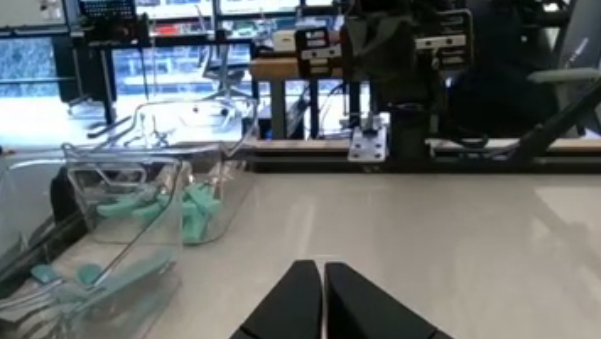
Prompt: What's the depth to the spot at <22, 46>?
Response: 375.8 cm or so.

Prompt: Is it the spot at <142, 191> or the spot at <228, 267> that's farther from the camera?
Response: The spot at <142, 191>.

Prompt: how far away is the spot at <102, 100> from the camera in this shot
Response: Looks like 376.2 cm.

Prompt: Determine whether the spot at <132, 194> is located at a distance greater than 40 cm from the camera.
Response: yes

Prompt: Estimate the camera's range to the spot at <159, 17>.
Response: 383.0 cm.

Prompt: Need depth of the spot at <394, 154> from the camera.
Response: Depth: 77.0 cm.

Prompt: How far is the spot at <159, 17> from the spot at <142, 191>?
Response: Straight line: 346.2 cm.

